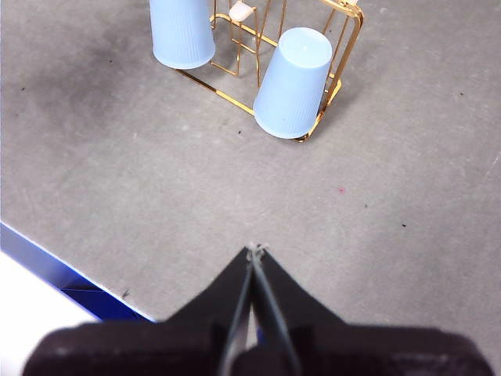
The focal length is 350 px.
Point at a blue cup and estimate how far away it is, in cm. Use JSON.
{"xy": [291, 92], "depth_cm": 37.6}
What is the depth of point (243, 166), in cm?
46.7
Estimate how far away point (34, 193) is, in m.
0.427
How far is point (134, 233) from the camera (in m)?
0.422
